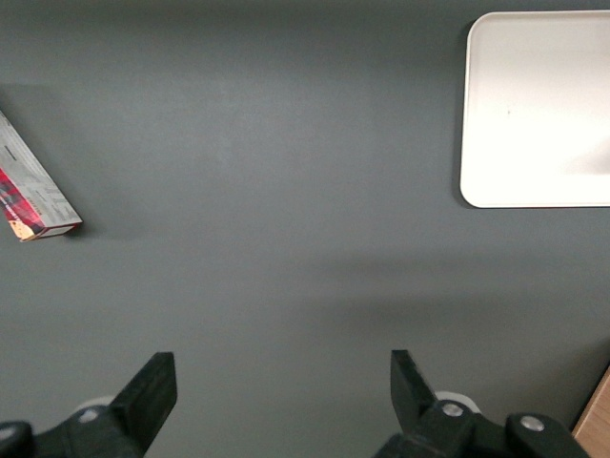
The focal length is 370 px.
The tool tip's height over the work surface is 39.6 cm.
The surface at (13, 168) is 5.8 cm above the work surface.
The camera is 54.9 cm above the work surface.
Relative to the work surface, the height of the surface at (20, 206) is 8.3 cm.
